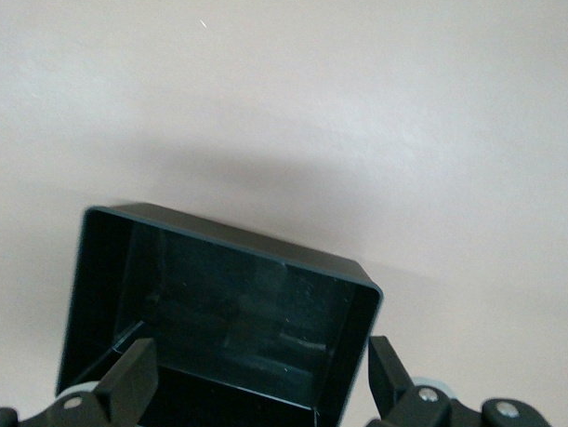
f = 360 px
Compute the depth of the point at [330, 113] in camera coordinates. [cm] Answer in JSON.

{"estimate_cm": 43.0}

Need depth of the box at [219, 322] from the camera. [cm] Answer in JSON.

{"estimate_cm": 48.2}

Give me the range from the camera to the point at [347, 249]. [cm] Answer in JSON.

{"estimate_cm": 45.7}

Between the point at [347, 249] and the box at [219, 322], how far is it? [cm] Answer in JSON.

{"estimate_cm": 19.5}

